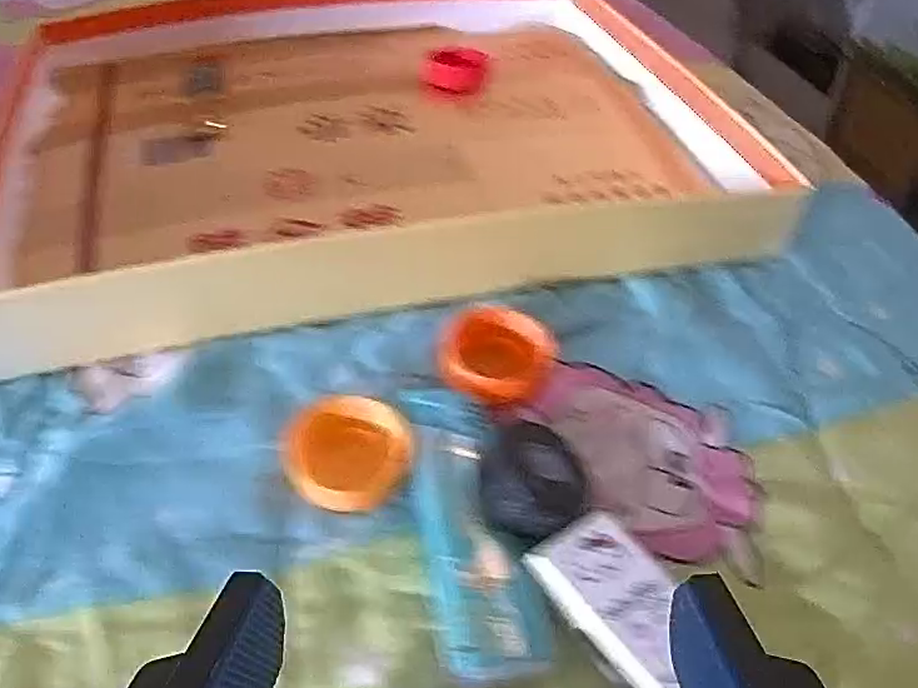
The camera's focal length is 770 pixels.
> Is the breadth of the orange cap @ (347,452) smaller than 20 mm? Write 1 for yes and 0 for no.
0
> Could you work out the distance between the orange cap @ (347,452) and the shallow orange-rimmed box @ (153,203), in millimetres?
around 141 mm
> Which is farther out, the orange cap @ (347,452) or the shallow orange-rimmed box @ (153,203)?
the shallow orange-rimmed box
